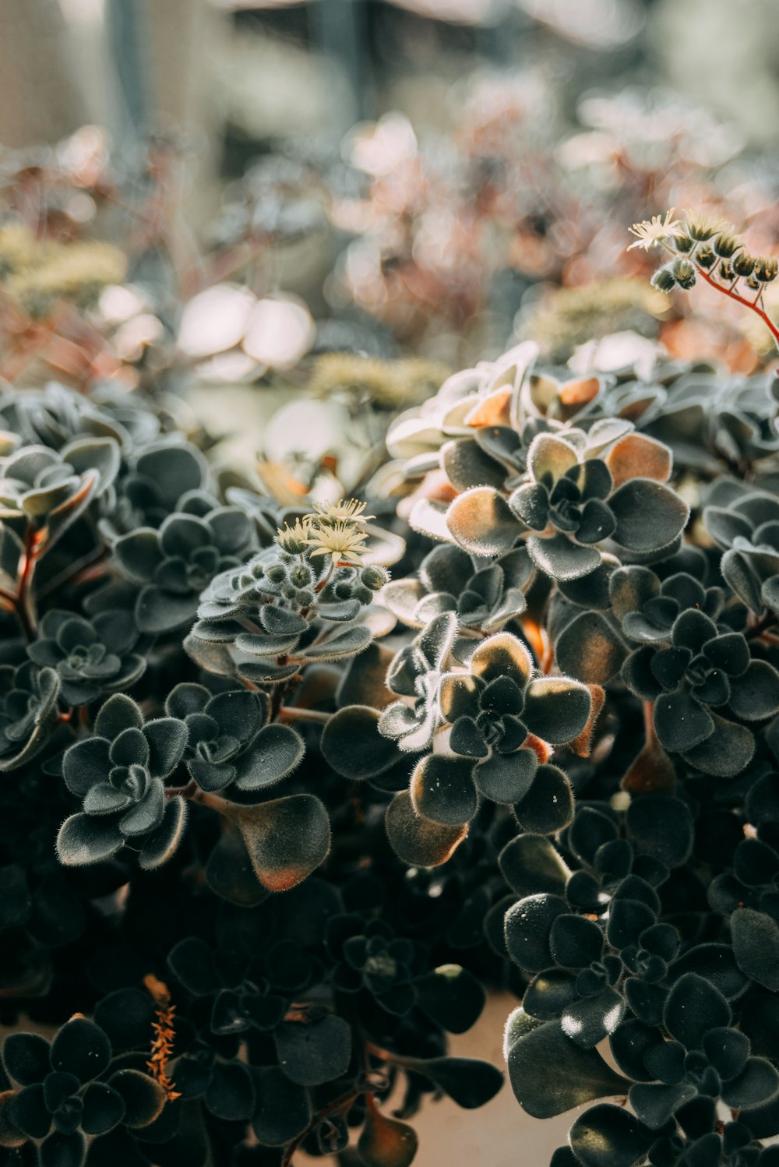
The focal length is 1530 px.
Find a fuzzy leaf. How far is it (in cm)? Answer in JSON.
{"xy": [556, 1071], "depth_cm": 37.3}
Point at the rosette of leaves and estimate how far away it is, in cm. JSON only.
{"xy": [579, 504], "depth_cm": 40.2}
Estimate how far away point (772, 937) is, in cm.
37.9
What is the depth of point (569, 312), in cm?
54.8
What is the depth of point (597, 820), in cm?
40.6
